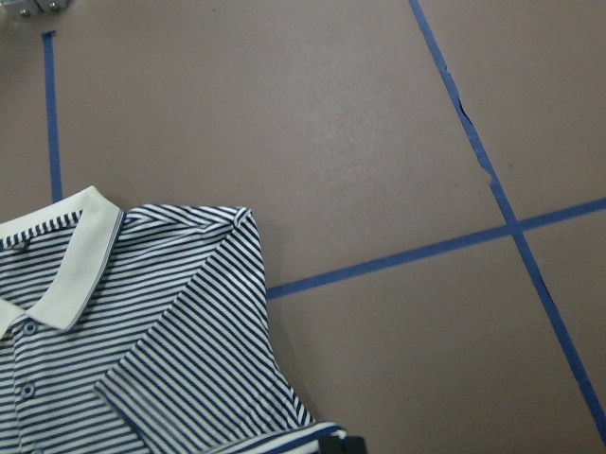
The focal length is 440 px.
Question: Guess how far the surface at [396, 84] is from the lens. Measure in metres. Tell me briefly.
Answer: The surface at [396, 84] appears at a camera distance of 0.44 m.

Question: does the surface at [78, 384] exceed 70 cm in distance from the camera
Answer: No.

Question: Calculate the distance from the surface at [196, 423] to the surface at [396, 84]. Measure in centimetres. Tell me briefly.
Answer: The surface at [196, 423] and the surface at [396, 84] are 36 cm apart.

